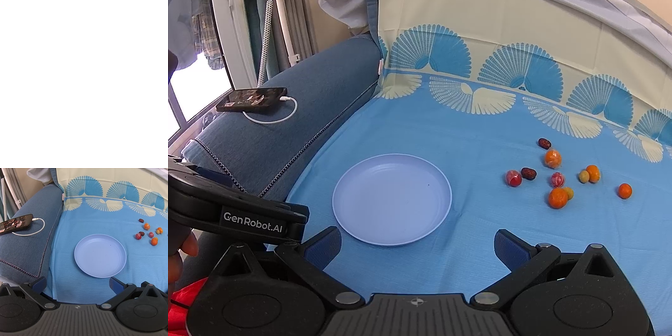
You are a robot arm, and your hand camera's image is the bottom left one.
The camera is separated from pixel <47, 291> by 11.4 inches.
Comparing how far the phone at <13, 224> and pixel <140, 302> are from the camera, the farther is the phone at <13, 224>.
Looking through the camera, the empty pale lilac plate at <100, 255> is about 14.8 inches away.
In camera coordinates, pixel <96, 179> has a depth of 20.7 inches.
